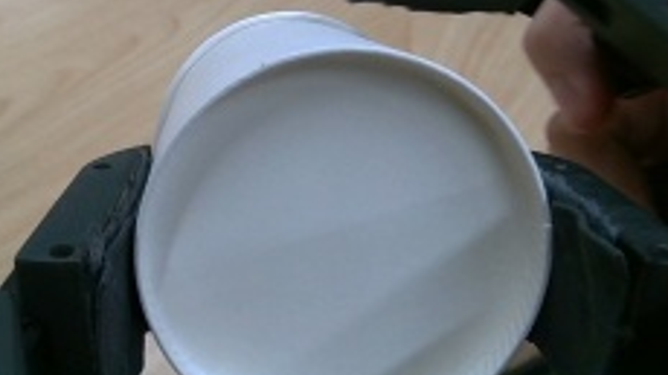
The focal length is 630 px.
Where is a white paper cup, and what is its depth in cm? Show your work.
Location: (344, 228)
Edge pixels: (151, 177), (537, 306)
Size in pixels = √((537 - 151)² + (306 - 177)²) = 407 px
Real size ≈ 5.8 cm
Distance = focal length × real size / size in pixels = 630 × 5.8 / 407 = 9.0 cm
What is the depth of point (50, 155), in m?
0.265
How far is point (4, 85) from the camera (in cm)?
29.1
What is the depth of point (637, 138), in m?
0.166
